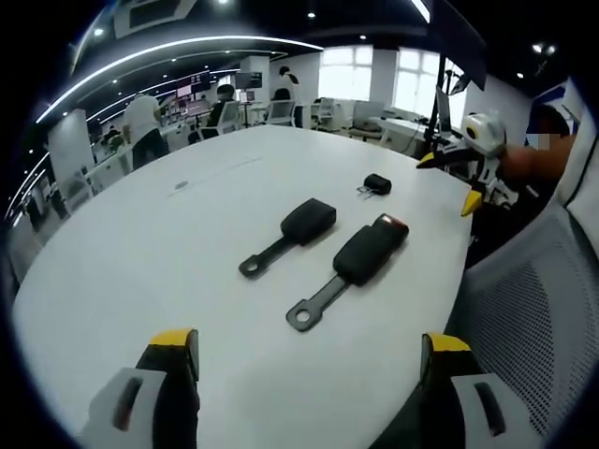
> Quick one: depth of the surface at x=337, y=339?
Close to 16.9 centimetres.
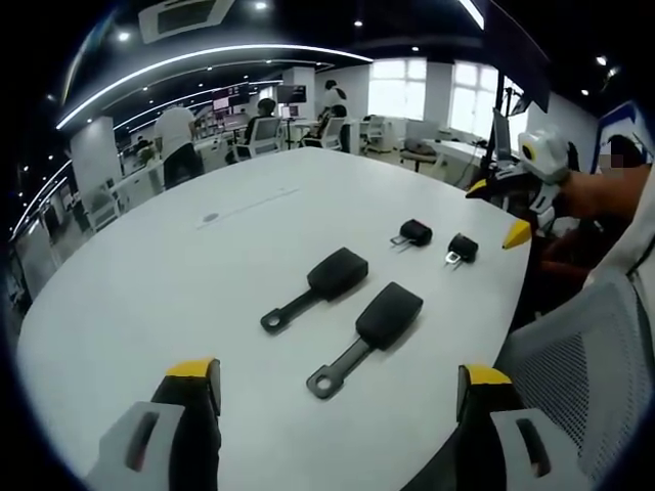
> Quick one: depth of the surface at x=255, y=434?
Close to 13.8 centimetres.
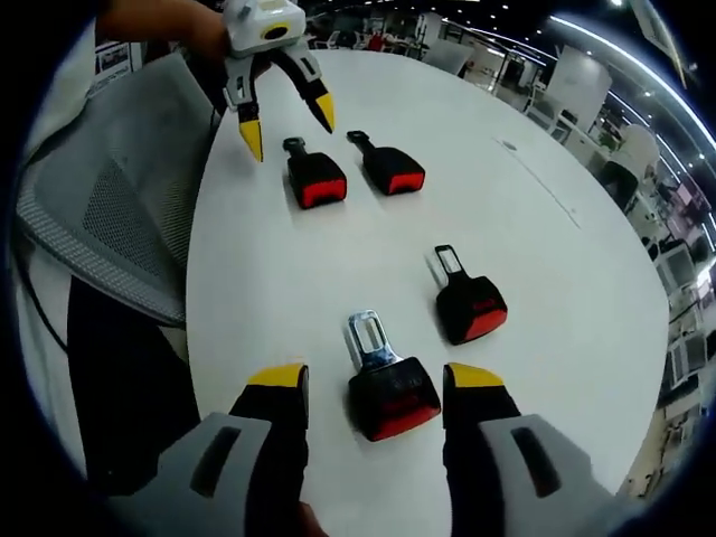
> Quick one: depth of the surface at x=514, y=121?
Close to 58.6 centimetres.
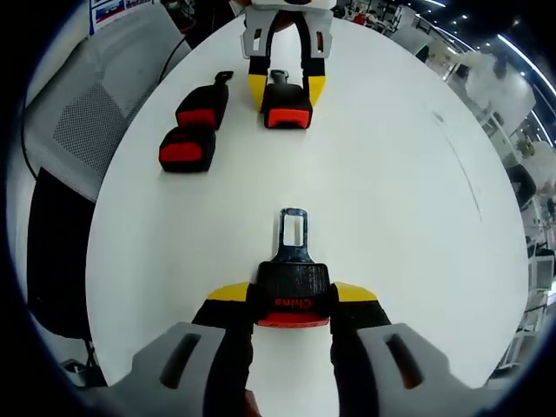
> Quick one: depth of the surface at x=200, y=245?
Close to 13.8 centimetres.
